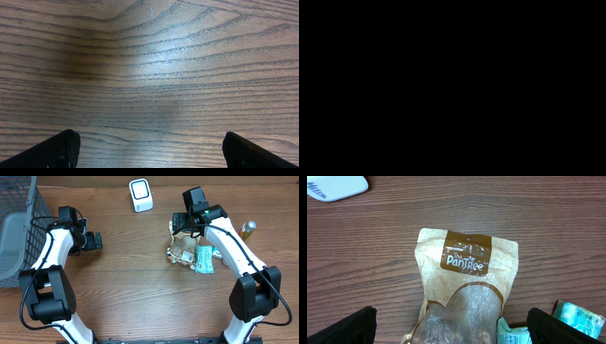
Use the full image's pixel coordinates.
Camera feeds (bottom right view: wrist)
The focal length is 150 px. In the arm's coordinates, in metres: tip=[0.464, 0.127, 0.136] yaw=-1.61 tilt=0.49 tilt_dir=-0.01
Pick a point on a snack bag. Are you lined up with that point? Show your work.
Snack bag: pixel (468, 283)
Going straight down, the gripper lands at: (457, 290)
Gap right in the picture: about 0.017 m
Gap up in the picture: about 0.008 m
Picture right, in the arm's axes = (cos(yaw), sin(yaw)) = (cos(-1.61), sin(-1.61)) = (-0.039, -0.999)
Picture up, in the arm's axes = (-sin(yaw), cos(yaw)) = (0.999, -0.039)
Move = gap right * picture right + gap up * picture up = 0.017 * (-0.039, -0.999) + 0.008 * (0.999, -0.039) = (0.007, -0.017) m
Goal = tip + move = (0.464, 0.127) + (0.007, -0.017) = (0.471, 0.110) m
Distance to move = sqrt(0.007^2 + (-0.017)^2) = 0.018 m
Lined up (within 0.02 m)? 0.018 < 0.02, so yes
